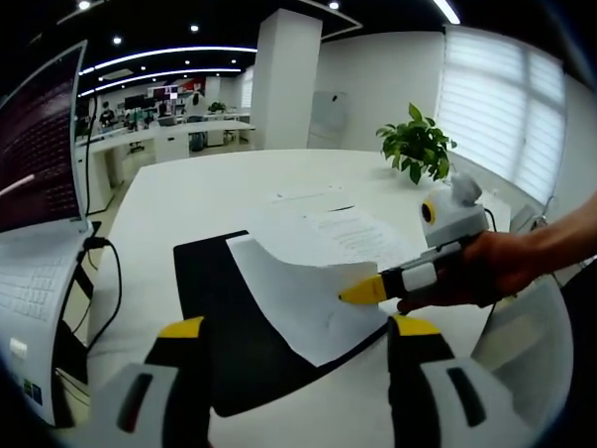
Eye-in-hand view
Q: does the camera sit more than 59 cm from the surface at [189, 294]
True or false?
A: False.
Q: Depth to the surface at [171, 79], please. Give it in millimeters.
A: ~4902 mm.
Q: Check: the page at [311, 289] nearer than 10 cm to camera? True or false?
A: False.
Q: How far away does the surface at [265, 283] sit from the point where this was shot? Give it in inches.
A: ~12.5 in.
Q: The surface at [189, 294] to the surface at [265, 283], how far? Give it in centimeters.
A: ~12.4 cm.
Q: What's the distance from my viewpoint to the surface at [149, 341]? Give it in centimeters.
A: ~19.5 cm.
